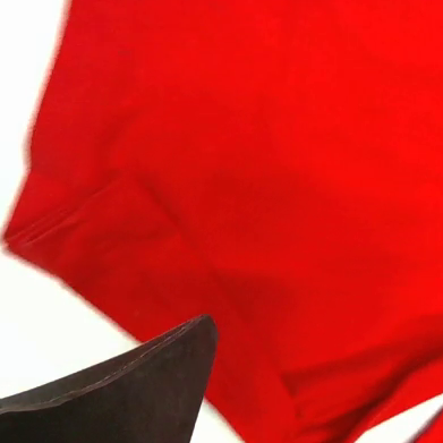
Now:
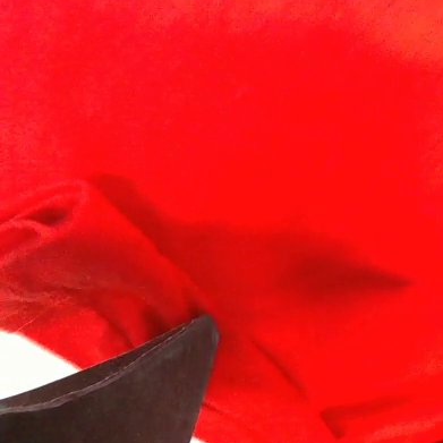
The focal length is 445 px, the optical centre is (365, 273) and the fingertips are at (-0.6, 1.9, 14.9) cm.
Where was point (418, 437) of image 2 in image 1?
[353, 400]
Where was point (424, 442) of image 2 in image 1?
[356, 404]
